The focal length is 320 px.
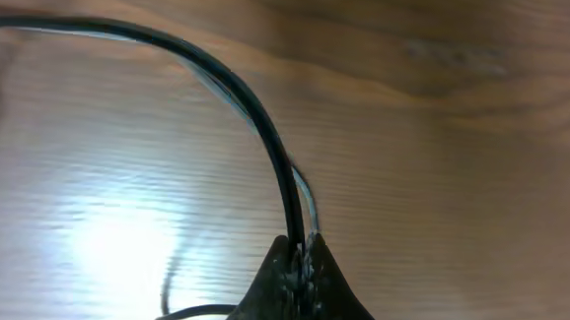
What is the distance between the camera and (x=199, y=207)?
0.657ft

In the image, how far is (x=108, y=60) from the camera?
17.2 centimetres

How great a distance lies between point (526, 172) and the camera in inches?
9.69

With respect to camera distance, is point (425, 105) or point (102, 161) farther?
point (425, 105)

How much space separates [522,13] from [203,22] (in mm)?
215

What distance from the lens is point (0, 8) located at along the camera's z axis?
0.518 ft

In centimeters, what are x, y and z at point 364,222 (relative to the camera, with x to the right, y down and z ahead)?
(5.6, 4.4, 22.6)

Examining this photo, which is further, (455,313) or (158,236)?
(455,313)

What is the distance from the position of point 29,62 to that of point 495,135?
29.8 cm

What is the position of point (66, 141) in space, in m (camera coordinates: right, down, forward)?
(-0.120, -0.010, 0.177)

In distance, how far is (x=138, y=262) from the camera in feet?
0.658

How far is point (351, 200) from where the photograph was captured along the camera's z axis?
22.0 cm

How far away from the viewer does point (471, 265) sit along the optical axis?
255 millimetres

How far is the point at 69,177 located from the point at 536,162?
32.7cm

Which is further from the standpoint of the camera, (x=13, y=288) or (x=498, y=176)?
(x=498, y=176)

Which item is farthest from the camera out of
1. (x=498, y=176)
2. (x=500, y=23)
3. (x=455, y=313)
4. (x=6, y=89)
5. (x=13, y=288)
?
(x=455, y=313)

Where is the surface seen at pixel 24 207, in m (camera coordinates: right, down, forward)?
(-0.146, 0.026, 0.180)

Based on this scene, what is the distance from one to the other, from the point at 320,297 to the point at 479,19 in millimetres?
227

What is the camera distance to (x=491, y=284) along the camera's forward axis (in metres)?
0.264

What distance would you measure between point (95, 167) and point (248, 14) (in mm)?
123

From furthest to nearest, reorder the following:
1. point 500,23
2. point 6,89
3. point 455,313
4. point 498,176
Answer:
point 455,313
point 498,176
point 500,23
point 6,89

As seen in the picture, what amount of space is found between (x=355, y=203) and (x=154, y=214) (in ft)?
0.429

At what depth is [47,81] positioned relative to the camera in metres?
0.169
